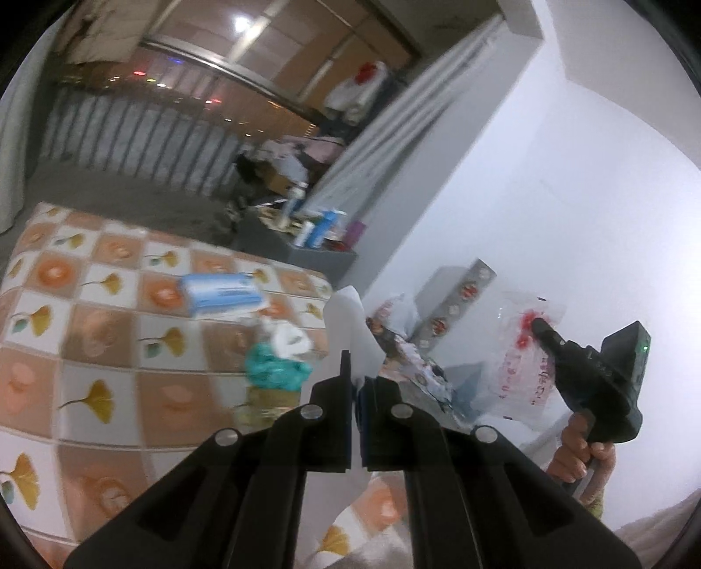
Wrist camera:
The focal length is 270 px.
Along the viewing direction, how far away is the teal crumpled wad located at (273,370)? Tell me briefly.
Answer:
About 30.8 centimetres from the camera.
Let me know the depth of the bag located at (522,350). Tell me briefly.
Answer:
Roughly 23.5 centimetres.
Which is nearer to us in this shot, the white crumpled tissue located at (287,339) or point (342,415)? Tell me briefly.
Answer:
Point (342,415).
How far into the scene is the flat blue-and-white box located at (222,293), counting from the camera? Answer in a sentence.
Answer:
Its depth is about 37.5 centimetres.
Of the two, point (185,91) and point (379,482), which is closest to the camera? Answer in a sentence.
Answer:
Point (379,482) is the nearer one.
